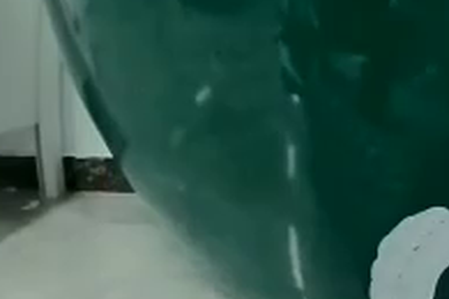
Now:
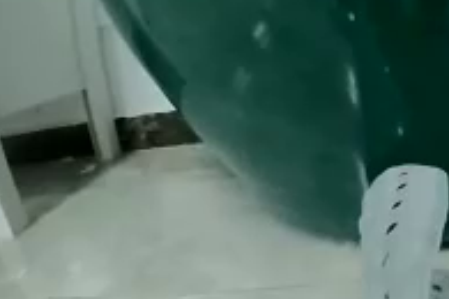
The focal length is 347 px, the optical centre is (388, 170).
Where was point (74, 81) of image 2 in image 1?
[28, 115]
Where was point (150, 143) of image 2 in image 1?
[96, 187]
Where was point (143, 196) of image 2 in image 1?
[84, 247]
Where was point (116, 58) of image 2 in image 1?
[70, 97]
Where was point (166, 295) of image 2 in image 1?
out of view
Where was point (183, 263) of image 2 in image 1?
out of view
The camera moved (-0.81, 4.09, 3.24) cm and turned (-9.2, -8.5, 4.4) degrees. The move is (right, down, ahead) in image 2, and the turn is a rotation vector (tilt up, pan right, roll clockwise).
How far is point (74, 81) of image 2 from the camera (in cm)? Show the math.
Same point in image 1: (28, 115)
Lens distortion: too large to triangulate
Depth by eye ≈ 67.6 cm
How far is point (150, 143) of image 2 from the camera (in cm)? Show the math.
Same point in image 1: (96, 187)
Lens distortion: too large to triangulate
Depth by eye ≈ 83.4 cm
